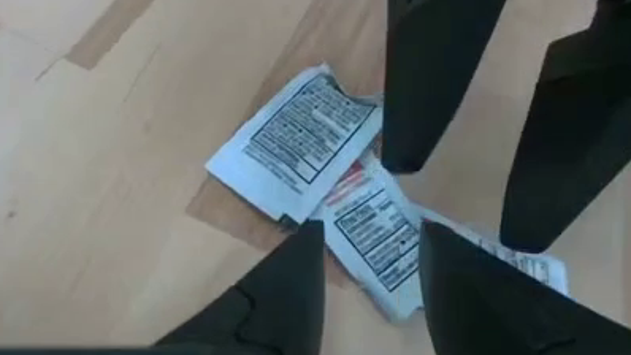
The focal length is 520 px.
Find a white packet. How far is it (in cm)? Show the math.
Position in the image: (308, 135)
Endpoints: (262, 109), (340, 176)
Apparent size = √((340 − 262)² + (176 − 109)²) = 103 px
Actual size ≈ 3.0 cm
Distance = focal length × actual size / apparent size = 520 × 3.0 / 103 = 15.1 cm
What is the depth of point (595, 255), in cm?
16.4
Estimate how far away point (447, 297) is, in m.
0.087
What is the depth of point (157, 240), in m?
0.126
